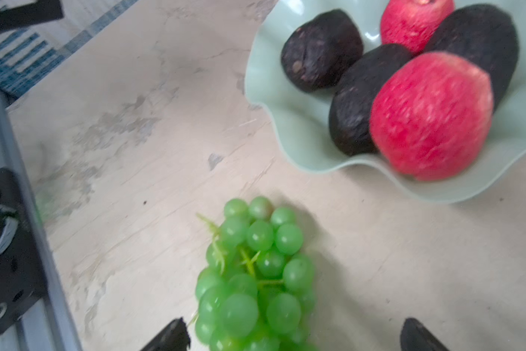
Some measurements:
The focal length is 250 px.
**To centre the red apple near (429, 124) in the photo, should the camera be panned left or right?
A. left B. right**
B

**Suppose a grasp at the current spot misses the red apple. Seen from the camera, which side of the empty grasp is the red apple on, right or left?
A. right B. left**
A

